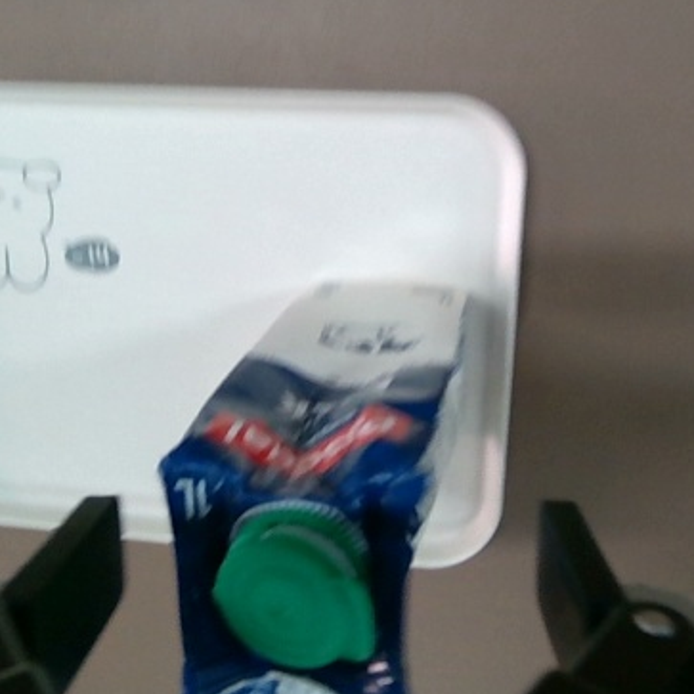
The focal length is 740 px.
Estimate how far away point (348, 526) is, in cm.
16.8
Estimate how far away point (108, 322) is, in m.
0.360
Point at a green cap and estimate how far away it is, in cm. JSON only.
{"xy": [291, 593], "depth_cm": 16.0}
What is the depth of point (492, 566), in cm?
35.9
